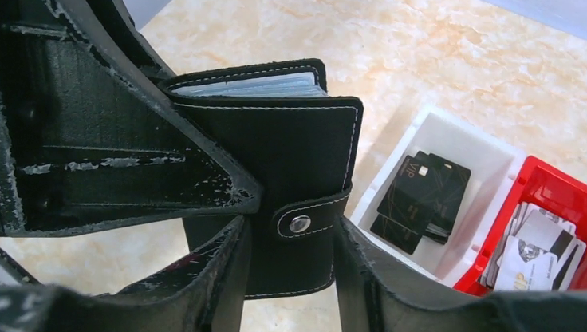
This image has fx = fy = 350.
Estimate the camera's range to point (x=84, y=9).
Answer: 10.1 cm
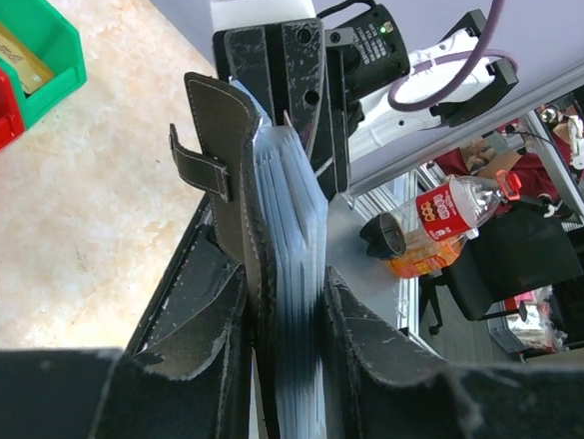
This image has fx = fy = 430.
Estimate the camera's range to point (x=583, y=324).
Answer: 417.2 cm
